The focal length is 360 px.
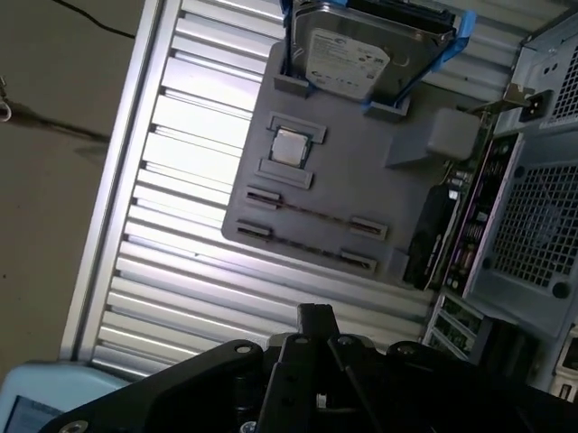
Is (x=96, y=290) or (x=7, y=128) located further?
(x=7, y=128)

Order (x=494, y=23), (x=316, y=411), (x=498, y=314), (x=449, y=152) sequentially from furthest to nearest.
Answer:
1. (x=494, y=23)
2. (x=498, y=314)
3. (x=449, y=152)
4. (x=316, y=411)

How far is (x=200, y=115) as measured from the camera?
0.366 metres

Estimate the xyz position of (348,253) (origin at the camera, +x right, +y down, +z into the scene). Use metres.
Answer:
(0.058, 0.033, 0.358)

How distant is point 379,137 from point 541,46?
17.3 cm

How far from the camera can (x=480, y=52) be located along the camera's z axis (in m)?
0.362

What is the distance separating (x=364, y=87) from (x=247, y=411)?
285 millimetres

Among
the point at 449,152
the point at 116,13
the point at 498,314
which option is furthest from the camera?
the point at 116,13

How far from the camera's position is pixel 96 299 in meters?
0.381

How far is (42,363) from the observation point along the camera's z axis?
1.189 ft

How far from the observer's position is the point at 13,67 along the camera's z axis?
3.671 feet

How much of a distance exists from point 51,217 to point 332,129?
3.824 feet

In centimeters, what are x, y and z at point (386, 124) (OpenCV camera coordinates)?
(9.8, -9.7, 36.0)

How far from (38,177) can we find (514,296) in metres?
1.347

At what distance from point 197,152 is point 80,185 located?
3.239ft

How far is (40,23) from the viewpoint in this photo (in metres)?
1.108

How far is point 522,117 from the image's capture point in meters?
0.338

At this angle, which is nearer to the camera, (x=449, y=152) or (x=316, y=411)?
(x=316, y=411)

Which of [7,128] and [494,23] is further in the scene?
[7,128]

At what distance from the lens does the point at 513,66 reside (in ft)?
1.183

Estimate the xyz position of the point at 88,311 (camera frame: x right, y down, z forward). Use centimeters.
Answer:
(-22.1, 10.0, 38.8)

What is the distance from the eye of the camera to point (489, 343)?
246 millimetres

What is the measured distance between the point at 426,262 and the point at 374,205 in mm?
88
